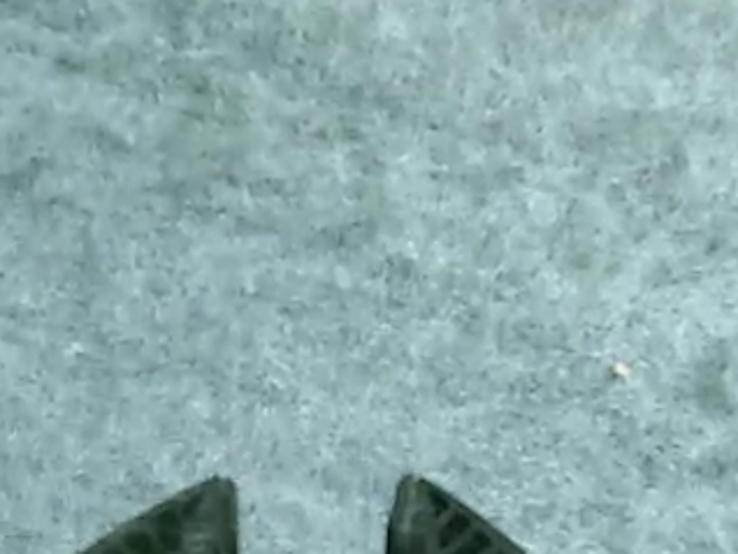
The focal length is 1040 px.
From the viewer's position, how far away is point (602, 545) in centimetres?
18.8

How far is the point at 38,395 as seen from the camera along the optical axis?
17.9 centimetres

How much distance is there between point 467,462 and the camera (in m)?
0.19

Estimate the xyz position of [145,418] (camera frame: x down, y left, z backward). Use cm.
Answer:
(2.5, 3.9, -18.1)

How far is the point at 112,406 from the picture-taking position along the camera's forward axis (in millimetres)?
180

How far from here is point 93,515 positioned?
178 millimetres

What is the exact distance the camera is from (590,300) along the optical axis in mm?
192

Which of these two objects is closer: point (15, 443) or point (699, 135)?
point (15, 443)

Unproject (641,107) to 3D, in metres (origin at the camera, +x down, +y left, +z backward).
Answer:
(-0.031, -0.050, -0.197)

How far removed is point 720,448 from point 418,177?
2.88 inches

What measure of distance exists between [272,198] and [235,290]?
0.059 ft

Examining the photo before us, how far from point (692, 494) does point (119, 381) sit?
0.342 ft

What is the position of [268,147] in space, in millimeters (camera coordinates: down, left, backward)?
(-23, 18, -187)

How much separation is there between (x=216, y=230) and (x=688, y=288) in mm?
86

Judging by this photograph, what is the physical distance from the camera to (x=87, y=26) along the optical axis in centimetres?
18.5

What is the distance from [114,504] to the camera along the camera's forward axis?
17.9cm

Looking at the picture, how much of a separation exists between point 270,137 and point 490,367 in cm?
5.7

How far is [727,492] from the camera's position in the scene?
0.627 ft

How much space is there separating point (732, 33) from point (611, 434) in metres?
0.08
